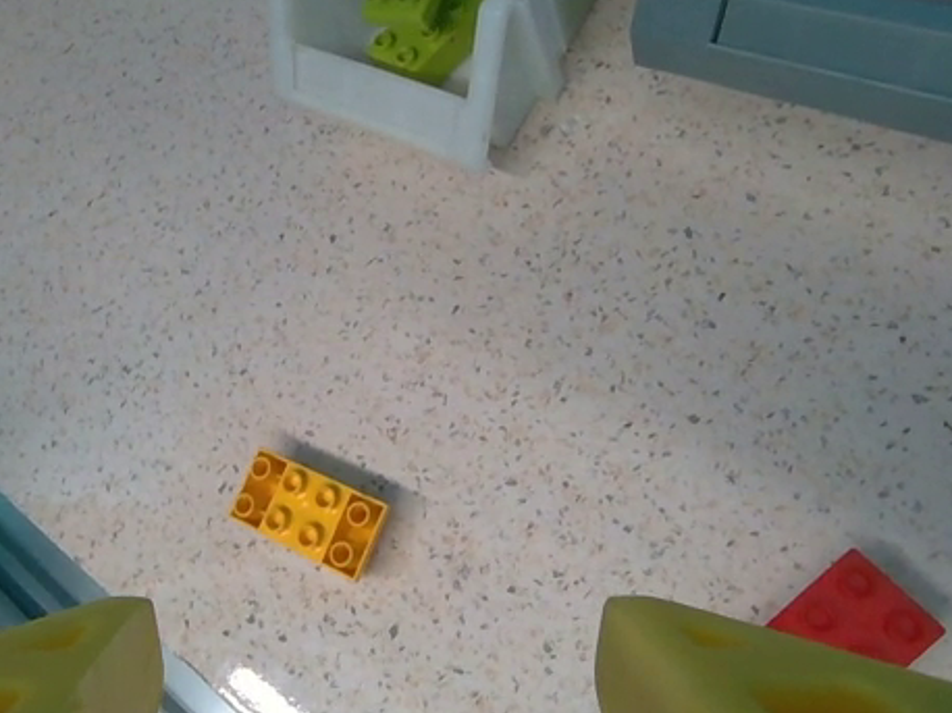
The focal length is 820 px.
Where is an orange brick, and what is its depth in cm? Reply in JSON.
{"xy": [310, 514], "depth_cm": 31.9}
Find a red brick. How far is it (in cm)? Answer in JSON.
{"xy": [855, 614], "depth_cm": 24.0}
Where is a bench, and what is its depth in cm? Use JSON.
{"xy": [674, 348], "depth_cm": 30.6}
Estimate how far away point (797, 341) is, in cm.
28.9
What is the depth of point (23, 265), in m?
0.46
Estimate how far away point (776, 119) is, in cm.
31.8
